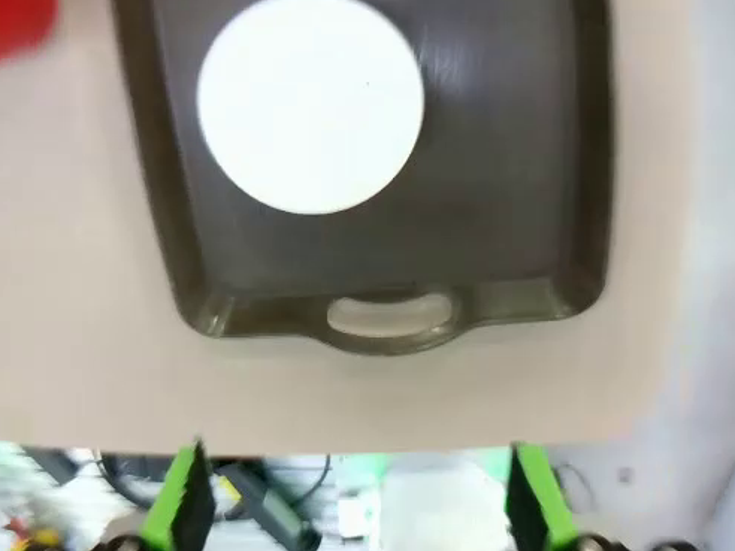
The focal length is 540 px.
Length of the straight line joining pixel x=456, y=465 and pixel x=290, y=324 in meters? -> 0.334 m
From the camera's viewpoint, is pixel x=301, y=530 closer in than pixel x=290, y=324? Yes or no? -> no
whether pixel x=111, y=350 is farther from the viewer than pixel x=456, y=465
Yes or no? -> no
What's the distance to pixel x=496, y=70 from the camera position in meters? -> 0.301 m
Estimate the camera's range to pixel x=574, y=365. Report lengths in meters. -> 0.386 m
